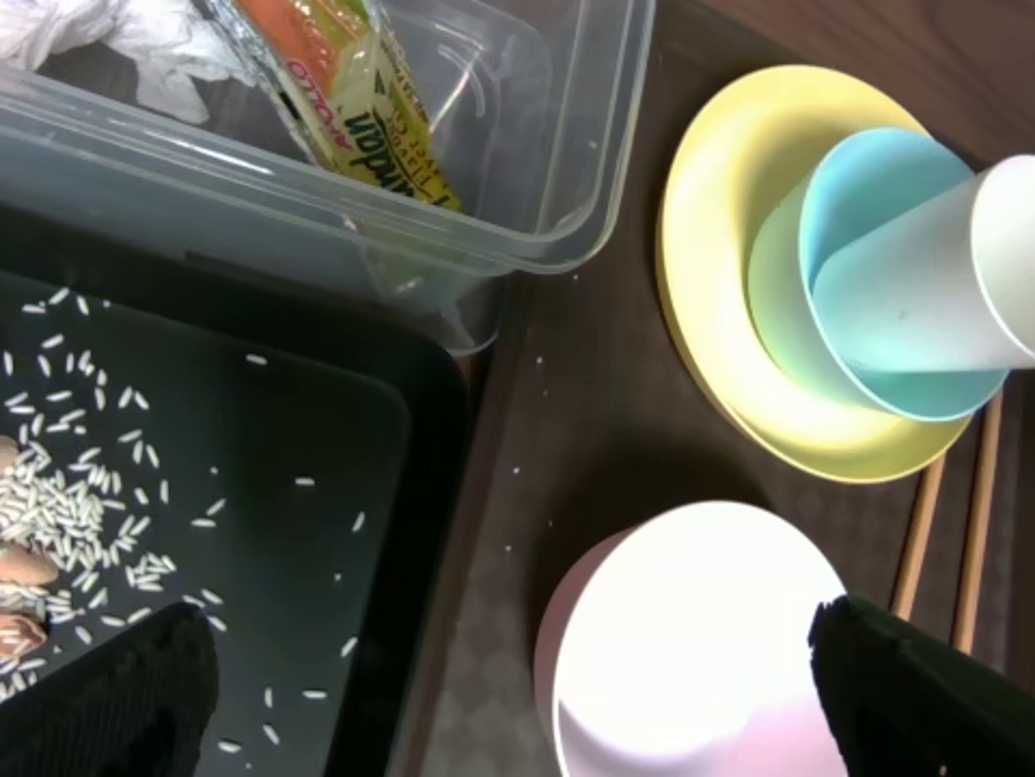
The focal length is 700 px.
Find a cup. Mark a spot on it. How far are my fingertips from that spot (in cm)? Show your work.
Where the fingertips would meet: at (502, 637), depth ≈ 9.5 cm
Cup: at (971, 288), depth ≈ 22.7 cm
Forward = object depth − fingertip depth = 22.7 − 9.5 = 13.2 cm
Right of the fingertips ≈ 15.2 cm
Down from the fingertips ≈ -6.7 cm
Distance = √(forward² + right² + down²) = √(13.2² + 15.2² + (-6.7)²) = 21.2 cm
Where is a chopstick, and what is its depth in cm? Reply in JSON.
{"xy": [982, 503], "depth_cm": 33.2}
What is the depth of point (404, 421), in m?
0.24
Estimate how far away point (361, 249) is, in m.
0.19
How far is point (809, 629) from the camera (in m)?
0.25
